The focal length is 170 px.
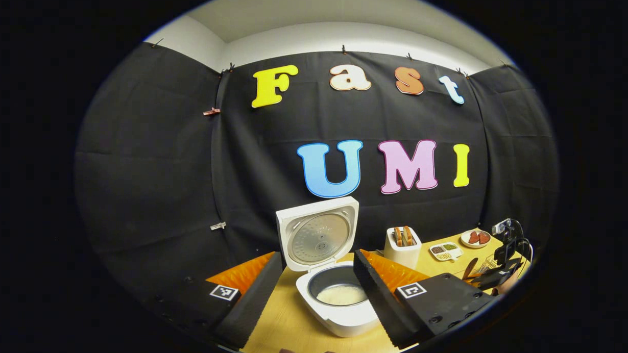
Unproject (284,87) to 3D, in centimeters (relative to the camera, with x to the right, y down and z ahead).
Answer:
(-17.0, -58.2, 79.9)

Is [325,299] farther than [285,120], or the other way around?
[285,120]

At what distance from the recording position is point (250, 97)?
2.679 feet

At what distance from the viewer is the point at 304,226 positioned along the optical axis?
39.8cm

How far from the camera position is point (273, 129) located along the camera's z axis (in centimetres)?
81.7

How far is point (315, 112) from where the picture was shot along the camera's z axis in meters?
0.797

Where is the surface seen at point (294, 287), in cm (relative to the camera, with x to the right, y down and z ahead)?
(-7.5, 50.0, 50.2)

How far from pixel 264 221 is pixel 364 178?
0.594m

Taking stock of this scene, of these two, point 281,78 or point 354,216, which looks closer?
point 354,216

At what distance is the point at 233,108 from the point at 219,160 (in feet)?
1.206

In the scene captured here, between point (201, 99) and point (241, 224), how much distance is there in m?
0.896

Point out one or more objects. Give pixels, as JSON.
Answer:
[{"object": "white rice cooker", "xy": [343, 319]}]

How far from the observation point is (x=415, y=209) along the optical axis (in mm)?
750

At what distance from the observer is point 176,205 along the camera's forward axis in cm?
54.1

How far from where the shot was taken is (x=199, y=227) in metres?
0.645

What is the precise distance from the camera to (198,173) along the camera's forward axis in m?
0.706

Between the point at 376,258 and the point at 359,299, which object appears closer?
the point at 376,258

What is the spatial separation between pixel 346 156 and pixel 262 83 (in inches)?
27.77
